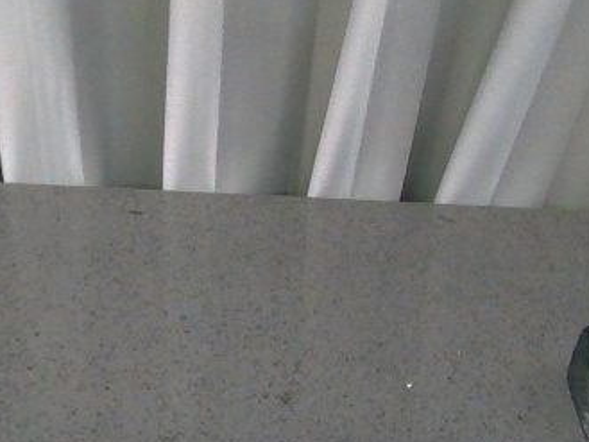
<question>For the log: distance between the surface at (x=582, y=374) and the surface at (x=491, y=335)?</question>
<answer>around 45.1 centimeters</answer>
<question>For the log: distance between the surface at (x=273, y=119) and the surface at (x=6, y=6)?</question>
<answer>around 25.0 centimeters</answer>
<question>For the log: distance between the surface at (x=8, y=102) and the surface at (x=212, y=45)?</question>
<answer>around 19.1 centimeters</answer>
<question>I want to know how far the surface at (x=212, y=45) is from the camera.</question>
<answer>around 57.7 centimeters</answer>
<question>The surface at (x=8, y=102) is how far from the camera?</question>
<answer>around 60.4 centimeters</answer>
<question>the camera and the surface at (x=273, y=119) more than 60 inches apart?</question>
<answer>nope</answer>
